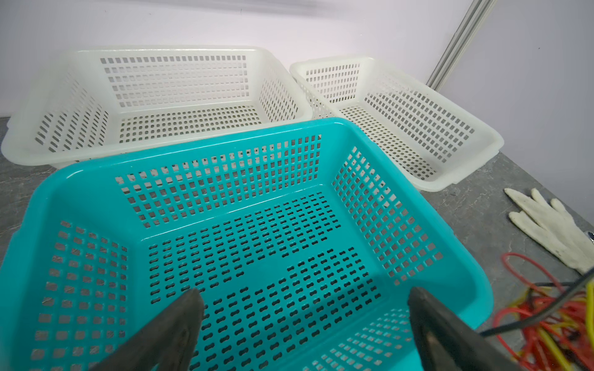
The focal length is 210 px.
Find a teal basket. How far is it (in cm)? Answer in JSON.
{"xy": [281, 218], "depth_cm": 31.6}
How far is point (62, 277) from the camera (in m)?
0.170
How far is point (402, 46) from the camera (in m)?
0.600
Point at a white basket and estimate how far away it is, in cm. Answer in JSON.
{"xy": [438, 143], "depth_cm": 45.1}
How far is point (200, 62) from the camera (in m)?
0.418
